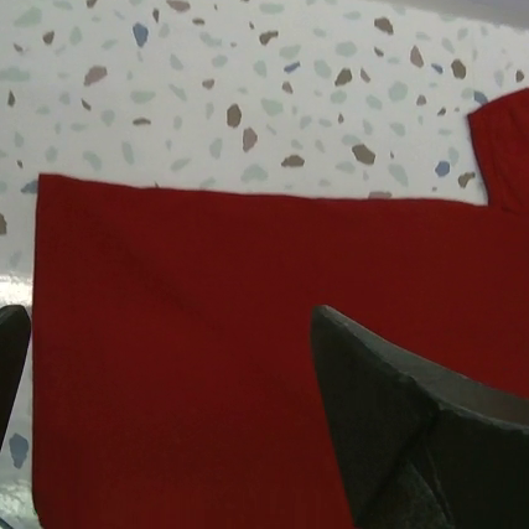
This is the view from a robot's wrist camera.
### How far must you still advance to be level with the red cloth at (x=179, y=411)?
The red cloth at (x=179, y=411) lies ahead of the gripper tips, along the gripper axis, by 5.3 cm.

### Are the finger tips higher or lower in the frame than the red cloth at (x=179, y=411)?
In the frame, the finger tips appear higher than the red cloth at (x=179, y=411).

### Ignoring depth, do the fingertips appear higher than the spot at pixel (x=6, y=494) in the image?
Yes.

